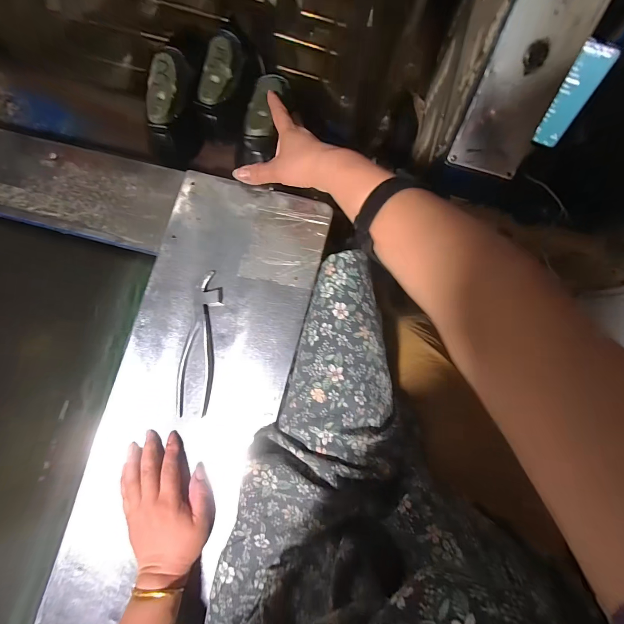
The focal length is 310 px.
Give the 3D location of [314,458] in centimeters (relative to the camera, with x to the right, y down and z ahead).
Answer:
(0.3, 16.8, 35.9)

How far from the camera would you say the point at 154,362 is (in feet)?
1.388

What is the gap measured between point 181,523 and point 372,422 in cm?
25.8

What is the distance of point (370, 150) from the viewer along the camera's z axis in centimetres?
87.0

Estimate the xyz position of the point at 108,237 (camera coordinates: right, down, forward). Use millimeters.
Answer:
(-300, -109, 459)

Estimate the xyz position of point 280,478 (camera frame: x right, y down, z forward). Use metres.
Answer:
(-0.035, 0.184, 0.346)

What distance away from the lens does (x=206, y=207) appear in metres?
0.453

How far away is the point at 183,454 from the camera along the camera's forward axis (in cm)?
41.3

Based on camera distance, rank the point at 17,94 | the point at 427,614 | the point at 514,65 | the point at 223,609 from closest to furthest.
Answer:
the point at 427,614
the point at 223,609
the point at 514,65
the point at 17,94

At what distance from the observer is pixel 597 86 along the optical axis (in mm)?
533

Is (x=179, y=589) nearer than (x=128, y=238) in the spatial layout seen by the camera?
Yes

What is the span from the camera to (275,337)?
0.433 meters

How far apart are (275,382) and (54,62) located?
613 mm

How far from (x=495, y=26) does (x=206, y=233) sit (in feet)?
1.888

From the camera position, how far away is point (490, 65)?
513 mm

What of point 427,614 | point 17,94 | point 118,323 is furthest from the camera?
point 17,94

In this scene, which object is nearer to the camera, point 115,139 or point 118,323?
point 118,323

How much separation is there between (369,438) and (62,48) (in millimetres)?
722

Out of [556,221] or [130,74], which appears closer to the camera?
[130,74]

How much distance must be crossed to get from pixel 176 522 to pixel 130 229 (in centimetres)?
39.5

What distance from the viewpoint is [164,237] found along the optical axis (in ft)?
1.464

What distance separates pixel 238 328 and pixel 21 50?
0.552m

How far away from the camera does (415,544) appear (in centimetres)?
29.6
